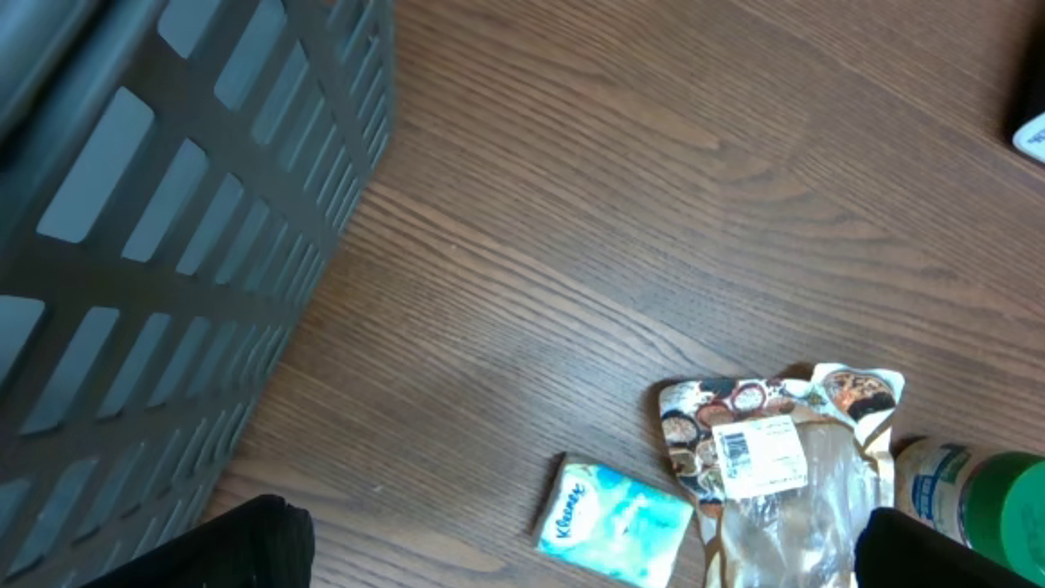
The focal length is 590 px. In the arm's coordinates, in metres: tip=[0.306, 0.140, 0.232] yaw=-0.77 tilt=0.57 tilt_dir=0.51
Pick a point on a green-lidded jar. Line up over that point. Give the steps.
Green-lidded jar: at (1013, 502)
Where the gripper would land: (498, 419)
Offset right in the image ≈ 0.252 m
Offset up in the image ≈ -0.036 m
Image right, in the arm's axes = (cos(yaw), sin(yaw)) = (cos(-0.77), sin(-0.77)) = (0.718, -0.696)
Image up, in the arm's axes = (-sin(yaw), cos(yaw)) = (0.696, 0.718)
Move = offset right × image right + offset up × image up = 0.252 × (0.718, -0.696) + (-0.036) × (0.696, 0.718) = (0.156, -0.201) m
New position = tip + move = (0.306, 0.140) + (0.156, -0.201) = (0.462, -0.061) m
Distance to move = √(0.156² + (-0.201)²) = 0.254 m
Already lined up (within 0.02 m)? 0.254 ≥ 0.02, so no
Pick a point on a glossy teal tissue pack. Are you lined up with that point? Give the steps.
Glossy teal tissue pack: at (614, 522)
Where the gripper would land: (498, 419)
Offset right in the image ≈ 0.061 m
Offset up in the image ≈ -0.053 m
Image right, in the arm's axes = (cos(yaw), sin(yaw)) = (cos(-0.77), sin(-0.77)) = (0.718, -0.696)
Image up, in the arm's axes = (-sin(yaw), cos(yaw)) = (0.696, 0.718)
Move = offset right × image right + offset up × image up = 0.061 × (0.718, -0.696) + (-0.053) × (0.696, 0.718) = (0.007, -0.081) m
New position = tip + move = (0.306, 0.140) + (0.007, -0.081) = (0.313, 0.059) m
Distance to move = √(0.007² + (-0.081)²) = 0.081 m
Lined up (within 0.02 m)? 0.081 ≥ 0.02, so no
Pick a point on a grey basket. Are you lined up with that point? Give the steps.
Grey basket: at (198, 117)
Where the gripper would land: (498, 419)
Offset right in the image ≈ -0.075 m
Offset up in the image ≈ 0.079 m
Image right, in the arm's axes = (cos(yaw), sin(yaw)) = (cos(-0.77), sin(-0.77)) = (0.718, -0.696)
Image up, in the arm's axes = (-sin(yaw), cos(yaw)) = (0.696, 0.718)
Move = offset right × image right + offset up × image up = -0.075 × (0.718, -0.696) + 0.079 × (0.696, 0.718) = (0.001, 0.109) m
New position = tip + move = (0.306, 0.140) + (0.001, 0.109) = (0.307, 0.249) m
Distance to move = √(0.001² + 0.109²) = 0.109 m
Lined up (within 0.02 m)? 0.109 ≥ 0.02, so no
